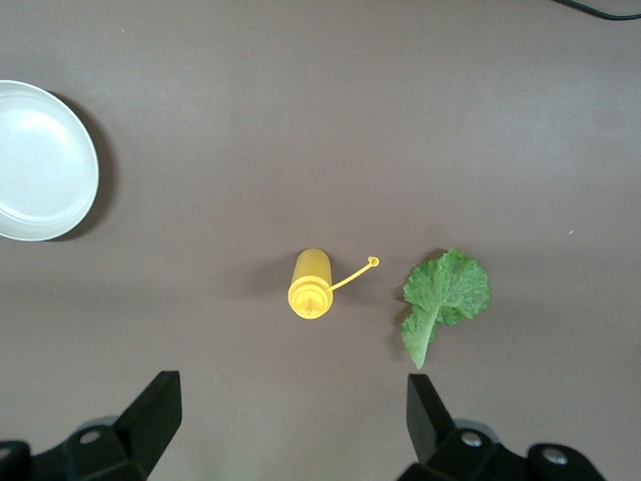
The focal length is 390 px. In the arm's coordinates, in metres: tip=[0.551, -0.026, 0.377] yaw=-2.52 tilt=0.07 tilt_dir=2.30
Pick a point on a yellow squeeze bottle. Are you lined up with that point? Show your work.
Yellow squeeze bottle: pixel (309, 285)
Where the gripper would land: (310, 234)
Gap right in the image ~ 0.001 m
Gap up in the image ~ -0.029 m
Image right, in the arm's axes = (cos(yaw), sin(yaw)) = (cos(-2.52), sin(-2.52)) = (-0.813, -0.582)
Image up, in the arm's axes = (-sin(yaw), cos(yaw)) = (0.582, -0.813)
Move = gap right * image right + gap up * image up = 0.001 * (-0.813, -0.582) + (-0.029) * (0.582, -0.813) = (-0.018, 0.023) m
New position = tip + move = (0.551, -0.026) + (-0.018, 0.023) = (0.533, -0.003) m
Distance to move = sqrt((-0.018)**2 + 0.023**2) = 0.029 m
Lined up (within 0.02 m)? 0.029 >= 0.02, so no
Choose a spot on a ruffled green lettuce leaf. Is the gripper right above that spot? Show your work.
Ruffled green lettuce leaf: pixel (446, 293)
Where the gripper would land: (310, 234)
Gap right in the image ~ 0.186 m
Gap up in the image ~ -0.083 m
Image right, in the arm's axes = (cos(yaw), sin(yaw)) = (cos(-2.52), sin(-2.52)) = (-0.813, -0.582)
Image up, in the arm's axes = (-sin(yaw), cos(yaw)) = (0.582, -0.813)
Move = gap right * image right + gap up * image up = 0.186 * (-0.813, -0.582) + (-0.083) * (0.582, -0.813) = (-0.200, -0.041) m
New position = tip + move = (0.551, -0.026) + (-0.200, -0.041) = (0.351, -0.067) m
Distance to move = sqrt((-0.200)**2 + (-0.041)**2) = 0.204 m
Lined up (within 0.02 m)? 0.204 >= 0.02, so no
